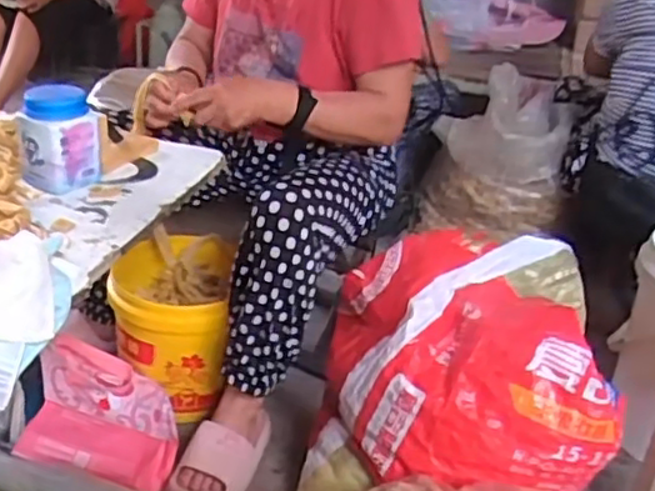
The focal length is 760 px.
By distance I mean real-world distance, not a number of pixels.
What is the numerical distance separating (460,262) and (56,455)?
64.7cm

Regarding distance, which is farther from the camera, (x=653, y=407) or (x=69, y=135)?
(x=653, y=407)

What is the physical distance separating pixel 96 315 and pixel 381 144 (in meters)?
0.621

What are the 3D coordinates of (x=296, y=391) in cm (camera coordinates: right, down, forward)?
(-6.2, 28.0, 146.6)

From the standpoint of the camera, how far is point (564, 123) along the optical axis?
1.630 m

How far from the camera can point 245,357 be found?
45.28 inches

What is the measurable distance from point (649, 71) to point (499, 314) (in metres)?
0.546

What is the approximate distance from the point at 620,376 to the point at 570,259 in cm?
20.9

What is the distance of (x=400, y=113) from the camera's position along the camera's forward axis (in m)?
1.206

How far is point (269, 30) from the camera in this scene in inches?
48.86

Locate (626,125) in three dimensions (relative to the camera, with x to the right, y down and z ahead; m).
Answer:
(0.516, -0.211, 1.401)

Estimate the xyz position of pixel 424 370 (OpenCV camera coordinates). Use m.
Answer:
(0.129, 0.171, 1.069)

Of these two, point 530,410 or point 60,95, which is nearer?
point 60,95

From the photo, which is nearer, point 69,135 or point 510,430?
point 69,135

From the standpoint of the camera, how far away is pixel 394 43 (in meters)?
1.333

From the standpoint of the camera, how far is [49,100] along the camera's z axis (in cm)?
89.6

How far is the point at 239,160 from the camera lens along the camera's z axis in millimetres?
1330

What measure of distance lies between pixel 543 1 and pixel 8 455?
6.449 feet

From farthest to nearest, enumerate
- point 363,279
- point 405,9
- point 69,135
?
1. point 405,9
2. point 363,279
3. point 69,135

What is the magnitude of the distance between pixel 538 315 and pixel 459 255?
0.499 ft

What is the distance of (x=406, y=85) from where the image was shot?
118.5 cm

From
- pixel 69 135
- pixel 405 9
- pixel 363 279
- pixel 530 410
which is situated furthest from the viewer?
pixel 405 9

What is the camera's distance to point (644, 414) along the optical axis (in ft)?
4.112
